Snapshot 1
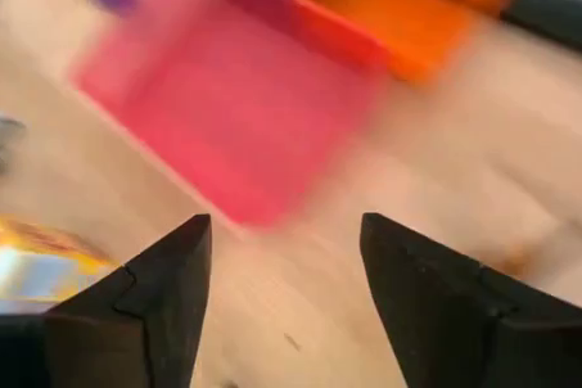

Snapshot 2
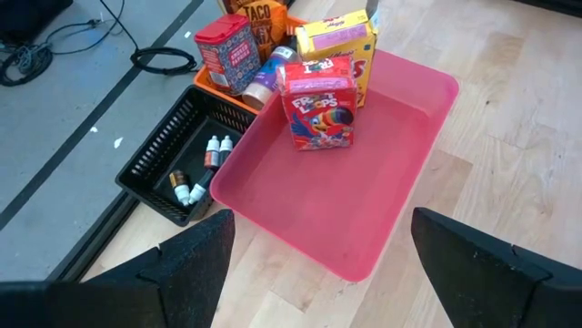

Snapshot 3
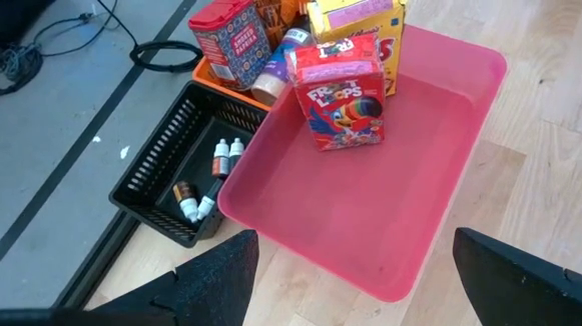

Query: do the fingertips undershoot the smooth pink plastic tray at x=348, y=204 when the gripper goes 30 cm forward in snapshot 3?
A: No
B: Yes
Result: A
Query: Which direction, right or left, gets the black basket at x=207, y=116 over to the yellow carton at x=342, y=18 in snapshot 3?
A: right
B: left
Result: A
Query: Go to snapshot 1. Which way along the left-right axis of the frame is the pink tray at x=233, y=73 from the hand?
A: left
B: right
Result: A
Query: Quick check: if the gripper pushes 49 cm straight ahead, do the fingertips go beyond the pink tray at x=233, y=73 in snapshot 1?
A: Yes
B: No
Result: A
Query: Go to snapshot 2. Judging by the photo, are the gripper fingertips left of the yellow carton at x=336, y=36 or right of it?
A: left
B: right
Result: A
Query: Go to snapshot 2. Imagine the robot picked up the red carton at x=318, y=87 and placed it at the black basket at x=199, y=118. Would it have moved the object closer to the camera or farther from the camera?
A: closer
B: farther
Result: B
